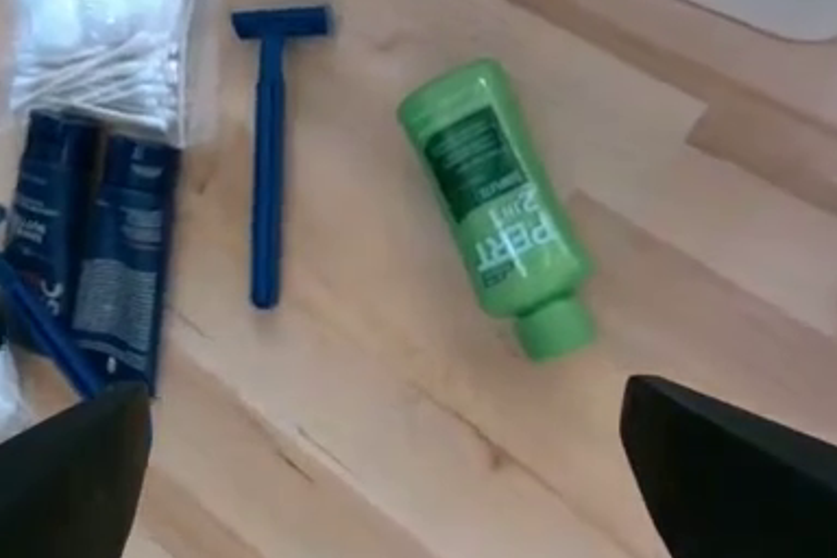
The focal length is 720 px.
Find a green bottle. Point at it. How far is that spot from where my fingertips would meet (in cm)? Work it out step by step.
Where the fingertips would meet: pixel (405, 418), depth ~ 10.9 cm
Green bottle: pixel (526, 258), depth ~ 22.2 cm
Forward = object depth - fingertip depth = 22.2 - 10.9 = 11.3 cm
Right of the fingertips ~ 4.9 cm
Down from the fingertips ~ -3.0 cm
Total distance = sqrt(forward**2 + right**2 + down**2) = sqrt(11.3**2 + 4.9**2 + (-3.0)**2) = 12.7 cm
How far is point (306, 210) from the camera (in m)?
0.275
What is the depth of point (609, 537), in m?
0.237
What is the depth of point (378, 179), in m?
0.266
